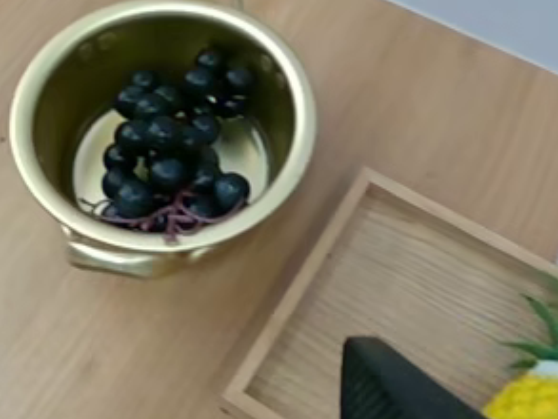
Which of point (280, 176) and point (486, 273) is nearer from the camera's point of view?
point (280, 176)

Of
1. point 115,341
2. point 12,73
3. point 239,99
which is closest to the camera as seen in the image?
point 115,341

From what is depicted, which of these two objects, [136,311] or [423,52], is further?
[423,52]

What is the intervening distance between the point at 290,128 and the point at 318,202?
64 mm

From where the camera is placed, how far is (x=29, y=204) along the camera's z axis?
443 millimetres

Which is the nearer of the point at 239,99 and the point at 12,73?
the point at 239,99

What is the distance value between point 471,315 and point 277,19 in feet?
0.792

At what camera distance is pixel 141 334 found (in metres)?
0.413

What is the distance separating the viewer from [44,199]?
1.205ft

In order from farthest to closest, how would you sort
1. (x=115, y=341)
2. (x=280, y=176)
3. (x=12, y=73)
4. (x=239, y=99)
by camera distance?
(x=12, y=73)
(x=239, y=99)
(x=115, y=341)
(x=280, y=176)

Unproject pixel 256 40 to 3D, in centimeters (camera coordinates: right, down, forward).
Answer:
(-1.4, -9.9, 42.7)

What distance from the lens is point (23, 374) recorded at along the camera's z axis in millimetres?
398

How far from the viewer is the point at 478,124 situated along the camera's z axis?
19.30 inches

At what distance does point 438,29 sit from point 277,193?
0.219 m

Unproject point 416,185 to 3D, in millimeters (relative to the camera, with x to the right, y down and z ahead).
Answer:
(84, -15, 467)

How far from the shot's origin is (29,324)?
16.16 inches

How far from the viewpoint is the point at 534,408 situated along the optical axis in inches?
13.61

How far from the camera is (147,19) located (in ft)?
1.419

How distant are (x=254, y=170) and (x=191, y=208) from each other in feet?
0.239

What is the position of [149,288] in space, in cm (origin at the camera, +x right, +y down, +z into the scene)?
(-7.5, 4.5, 42.5)

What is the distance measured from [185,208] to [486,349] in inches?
7.11

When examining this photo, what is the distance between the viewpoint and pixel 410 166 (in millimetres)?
474

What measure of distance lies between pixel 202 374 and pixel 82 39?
7.99 inches
